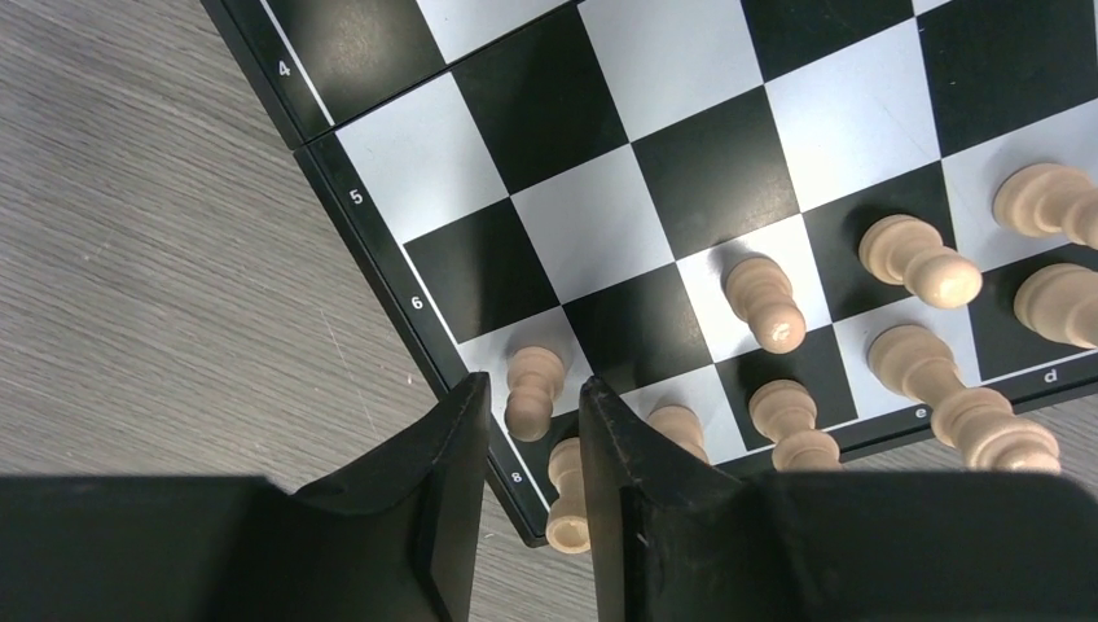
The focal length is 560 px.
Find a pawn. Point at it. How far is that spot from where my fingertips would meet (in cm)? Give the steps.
Where the fingertips would meet: at (530, 386), depth ≈ 14.9 cm
Pawn: at (905, 255), depth ≈ 12.2 cm
Ahead = object depth − fingertip depth = 12.2 − 14.9 = -2.7 cm
Right of the fingertips ≈ 8.3 cm
Down from the fingertips ≈ -3.2 cm
Total distance = √(ahead² + right² + down²) = √((-2.7)² + 8.3² + (-3.2)²) = 9.3 cm
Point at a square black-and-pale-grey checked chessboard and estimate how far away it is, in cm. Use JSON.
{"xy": [664, 136], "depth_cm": 12.9}
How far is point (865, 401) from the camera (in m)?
0.15
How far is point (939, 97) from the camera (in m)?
0.12
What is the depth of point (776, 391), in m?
0.15
